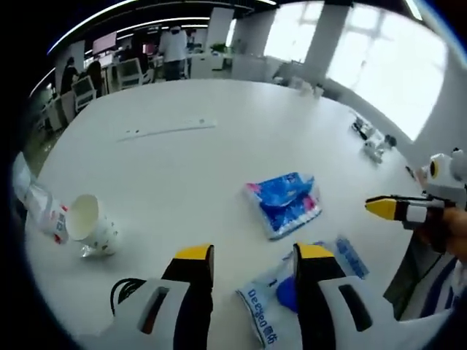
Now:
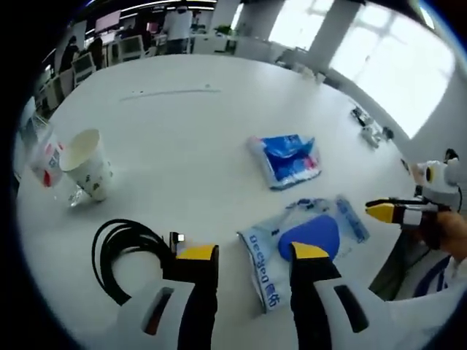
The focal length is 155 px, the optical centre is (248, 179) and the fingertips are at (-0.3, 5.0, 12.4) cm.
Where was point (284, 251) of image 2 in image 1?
[282, 299]
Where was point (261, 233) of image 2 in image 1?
[259, 286]
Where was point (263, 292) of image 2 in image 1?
[262, 334]
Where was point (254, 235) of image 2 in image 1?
[252, 289]
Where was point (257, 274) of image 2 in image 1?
[255, 322]
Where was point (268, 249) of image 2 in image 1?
[265, 299]
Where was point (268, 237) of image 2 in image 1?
[266, 288]
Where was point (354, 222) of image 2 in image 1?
[353, 260]
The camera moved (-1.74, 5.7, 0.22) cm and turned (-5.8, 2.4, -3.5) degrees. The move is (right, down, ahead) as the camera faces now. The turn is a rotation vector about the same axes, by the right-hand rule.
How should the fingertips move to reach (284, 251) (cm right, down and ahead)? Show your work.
Match in image 1: (282, 299)
Lens distortion: too large to triangulate
Depth by eye ≈ 17.4 cm
Right of the camera ≈ 4.5 cm
Down from the camera ≈ 8.8 cm
Offset = (right, down, depth) - fingertips = (4.5, 8.8, 17.4) - (-0.3, 5.0, 12.4) = (4.8, 3.8, 5.0) cm
Between the fingers? no
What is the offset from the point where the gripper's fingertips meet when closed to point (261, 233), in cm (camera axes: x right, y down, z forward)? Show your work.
Match in image 1: (259, 286)
Lens distortion: too large to triangulate
Depth by eye ≈ 17.6 cm
Right of the camera ≈ 1.6 cm
Down from the camera ≈ 6.4 cm
Offset = (right, down, depth) - fingertips = (1.6, 6.4, 17.6) - (-0.3, 5.0, 12.4) = (1.9, 1.4, 5.2) cm
Between the fingers? no
